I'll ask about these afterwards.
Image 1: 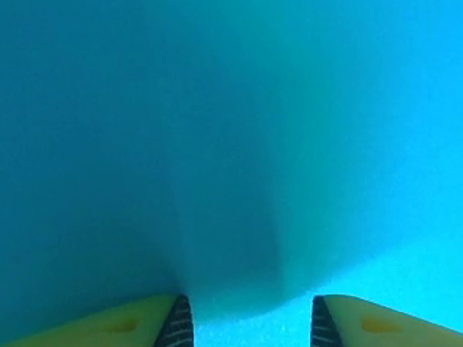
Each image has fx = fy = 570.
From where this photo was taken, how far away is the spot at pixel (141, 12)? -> 7.4 cm
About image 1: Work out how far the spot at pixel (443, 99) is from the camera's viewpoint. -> 9.5 cm
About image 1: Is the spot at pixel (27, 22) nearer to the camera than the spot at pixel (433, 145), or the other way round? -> The spot at pixel (27, 22)
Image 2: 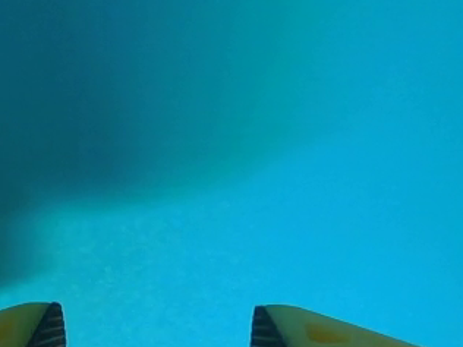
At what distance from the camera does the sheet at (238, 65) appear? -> 10.5 cm
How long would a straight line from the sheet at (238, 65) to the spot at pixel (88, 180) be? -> 3.5 cm
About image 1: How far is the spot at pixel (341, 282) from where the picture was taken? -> 10.4 cm
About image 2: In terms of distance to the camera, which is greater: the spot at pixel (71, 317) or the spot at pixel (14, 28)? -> The spot at pixel (71, 317)
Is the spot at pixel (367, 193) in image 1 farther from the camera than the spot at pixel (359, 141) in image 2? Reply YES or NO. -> NO
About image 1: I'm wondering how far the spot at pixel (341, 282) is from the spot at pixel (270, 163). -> 2.9 cm
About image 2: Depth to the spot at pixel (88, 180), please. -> 9.9 cm
